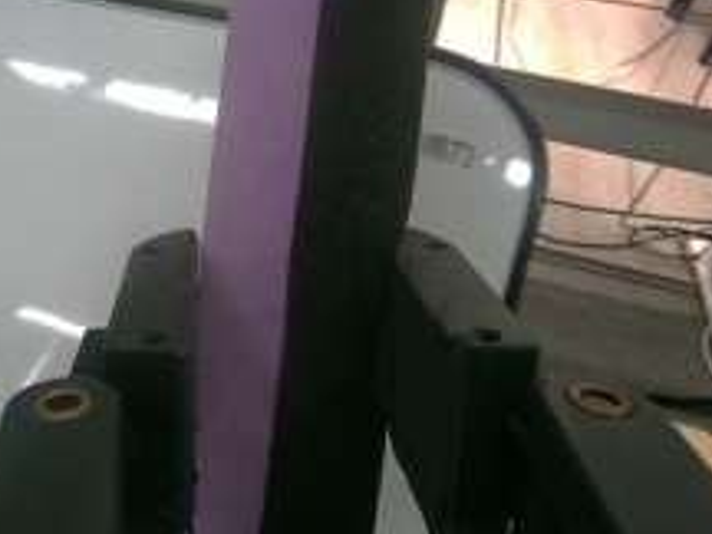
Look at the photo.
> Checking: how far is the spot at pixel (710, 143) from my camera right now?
1.693 m
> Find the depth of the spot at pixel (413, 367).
0.087 m
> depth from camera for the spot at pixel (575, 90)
1.657 m
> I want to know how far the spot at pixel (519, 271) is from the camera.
0.168 m
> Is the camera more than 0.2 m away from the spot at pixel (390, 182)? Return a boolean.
false
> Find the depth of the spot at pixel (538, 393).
0.076 m
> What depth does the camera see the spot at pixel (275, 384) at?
0.097 m
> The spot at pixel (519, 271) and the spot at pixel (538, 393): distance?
0.094 m
